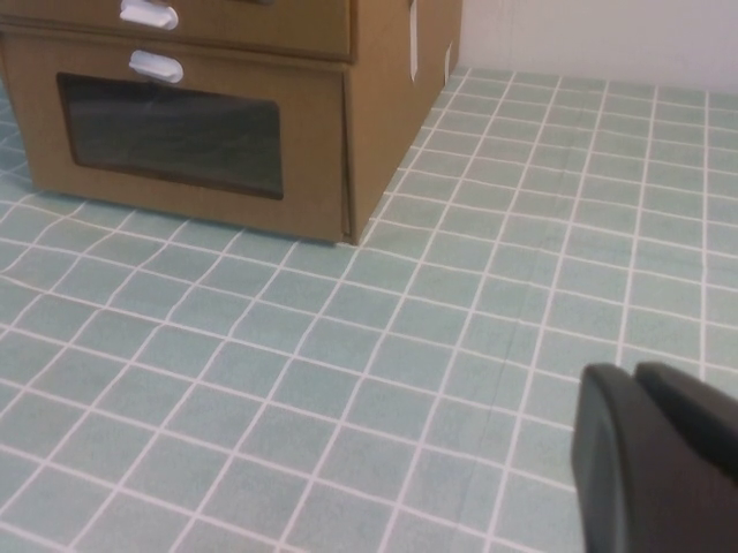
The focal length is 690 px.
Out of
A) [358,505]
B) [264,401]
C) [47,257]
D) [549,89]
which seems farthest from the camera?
[549,89]

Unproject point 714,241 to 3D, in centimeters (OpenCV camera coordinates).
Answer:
(26.9, -3.8, 53.1)

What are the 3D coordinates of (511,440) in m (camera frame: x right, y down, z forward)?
(0.085, 0.084, 0.391)

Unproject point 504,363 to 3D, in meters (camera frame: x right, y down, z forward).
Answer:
(0.091, 0.045, 0.436)

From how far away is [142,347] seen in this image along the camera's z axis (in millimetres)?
451

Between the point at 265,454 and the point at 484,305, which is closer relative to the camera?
the point at 265,454

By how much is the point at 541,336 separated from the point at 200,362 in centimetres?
22.0

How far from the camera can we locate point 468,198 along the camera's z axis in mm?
578

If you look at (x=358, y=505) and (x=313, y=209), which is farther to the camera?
(x=313, y=209)

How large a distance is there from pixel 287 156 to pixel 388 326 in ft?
0.466

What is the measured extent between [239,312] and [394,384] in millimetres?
123

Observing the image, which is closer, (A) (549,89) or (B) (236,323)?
(B) (236,323)

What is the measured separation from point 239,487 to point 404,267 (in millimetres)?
209

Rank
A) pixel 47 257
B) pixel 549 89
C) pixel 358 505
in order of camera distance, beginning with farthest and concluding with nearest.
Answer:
pixel 549 89
pixel 47 257
pixel 358 505

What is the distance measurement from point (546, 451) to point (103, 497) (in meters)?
0.238

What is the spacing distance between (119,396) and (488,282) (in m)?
0.257

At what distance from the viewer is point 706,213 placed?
21.95 inches

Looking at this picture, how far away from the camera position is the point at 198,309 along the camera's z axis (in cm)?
47.8

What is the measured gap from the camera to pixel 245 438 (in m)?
0.395

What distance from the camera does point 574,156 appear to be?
62.7cm

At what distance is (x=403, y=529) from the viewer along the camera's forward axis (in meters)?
0.350

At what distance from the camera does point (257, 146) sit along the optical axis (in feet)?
1.632

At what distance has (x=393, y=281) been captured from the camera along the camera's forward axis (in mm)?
498
